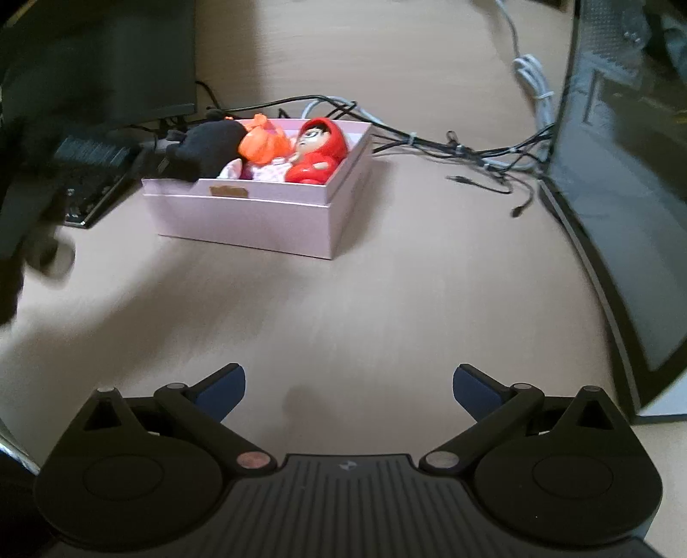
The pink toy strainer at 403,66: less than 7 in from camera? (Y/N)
No pink toy strainer in view, so I can't say.
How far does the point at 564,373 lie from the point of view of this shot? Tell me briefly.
Estimated at 7.5 in.
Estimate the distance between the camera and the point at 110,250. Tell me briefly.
It's about 11.2 in away.
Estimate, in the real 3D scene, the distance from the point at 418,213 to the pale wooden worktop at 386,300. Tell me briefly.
I get 5.4 in.
